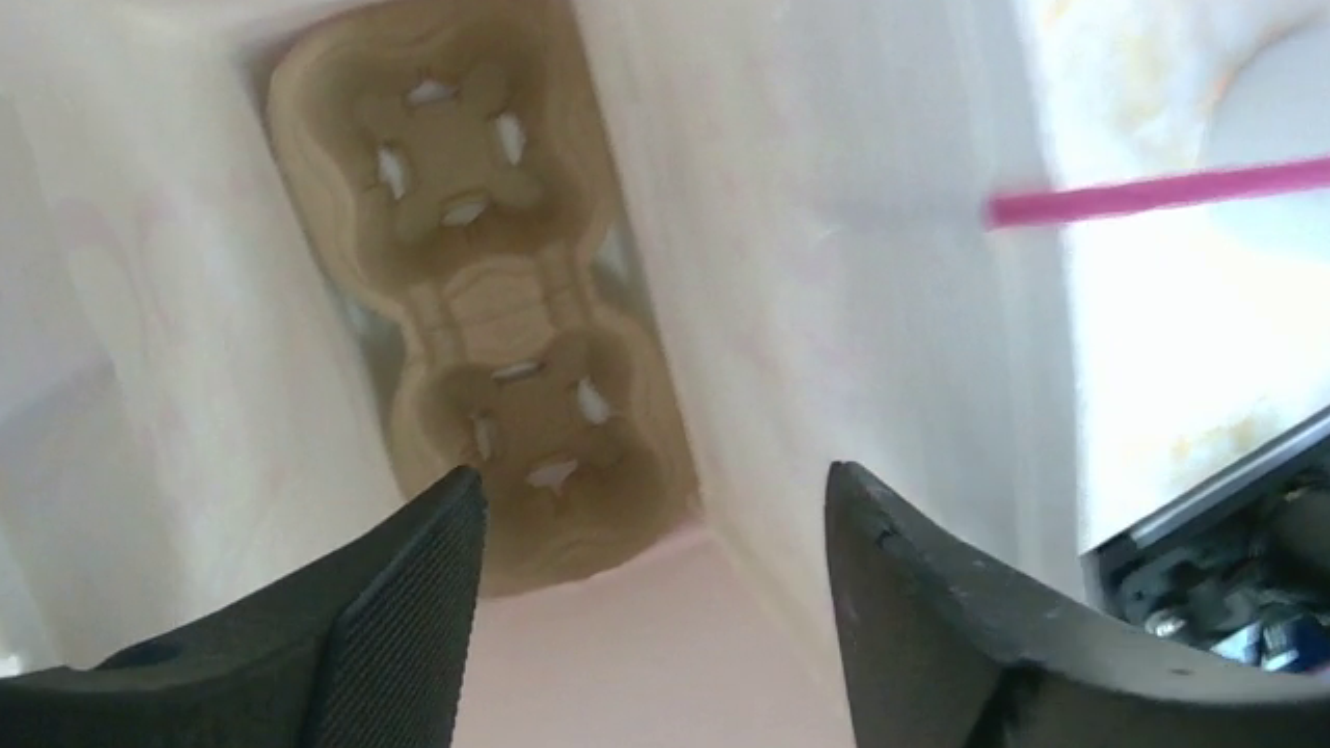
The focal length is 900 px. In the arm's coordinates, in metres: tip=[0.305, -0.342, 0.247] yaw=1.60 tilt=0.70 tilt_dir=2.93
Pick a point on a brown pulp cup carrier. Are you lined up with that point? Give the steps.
Brown pulp cup carrier: at (435, 123)
Where the gripper would land, going straight down: (542, 310)
Error right in the picture ≈ -0.040 m
Error up in the picture ≈ 0.072 m
Picture right, in the arm's axes = (cos(yaw), sin(yaw)) = (cos(1.60), sin(1.60)) = (-0.029, 1.000)
Picture up, in the arm's axes = (-sin(yaw), cos(yaw)) = (-1.000, -0.029)
Move = error right · picture right + error up · picture up = -0.040 · (-0.029, 1.000) + 0.072 · (-1.000, -0.029) = (-0.071, -0.042) m
Goal = tip + move = (0.305, -0.342) + (-0.071, -0.042) = (0.234, -0.384) m
Length of the move = √((-0.071)² + (-0.042)²) = 0.082 m
Lined up (within 0.02 m)? 0.082 ≥ 0.02, so no
